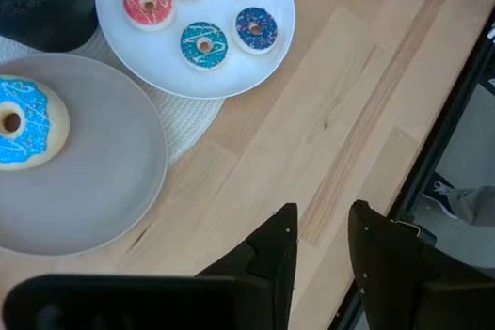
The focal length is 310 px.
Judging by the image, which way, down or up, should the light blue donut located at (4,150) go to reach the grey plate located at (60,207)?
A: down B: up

A

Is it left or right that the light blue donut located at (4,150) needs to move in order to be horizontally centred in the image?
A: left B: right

B

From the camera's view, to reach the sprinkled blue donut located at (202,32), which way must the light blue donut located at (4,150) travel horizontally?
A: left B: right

B

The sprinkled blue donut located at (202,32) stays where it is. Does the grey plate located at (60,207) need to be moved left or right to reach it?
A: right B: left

A

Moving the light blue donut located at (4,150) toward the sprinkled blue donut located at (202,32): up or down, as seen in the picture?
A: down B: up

B

